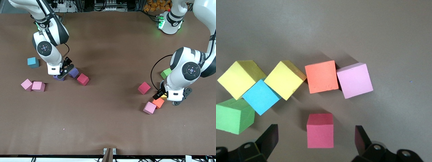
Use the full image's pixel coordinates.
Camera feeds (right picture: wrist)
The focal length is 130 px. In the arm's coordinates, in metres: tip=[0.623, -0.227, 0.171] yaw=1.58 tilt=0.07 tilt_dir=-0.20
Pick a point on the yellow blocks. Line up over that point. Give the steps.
Yellow blocks: pixel (285, 79)
Where the gripper would land: (322, 95)
Offset right in the image ≈ -0.075 m
Offset up in the image ≈ 0.051 m
Image right, in the arm's axes = (cos(yaw), sin(yaw)) = (cos(1.58), sin(1.58)) = (-0.009, 1.000)
Image up, in the arm's axes = (-sin(yaw), cos(yaw)) = (-1.000, -0.009)
Move = offset right × image right + offset up × image up = -0.075 × (-0.009, 1.000) + 0.051 × (-1.000, -0.009) = (-0.050, -0.075) m
New position = tip + move = (0.623, -0.227) + (-0.050, -0.075) = (0.573, -0.302) m
Length of the move = √((-0.050)² + (-0.075)²) = 0.090 m
Lined up before moving (within 0.02 m)? 0.090 ≥ 0.02, so no
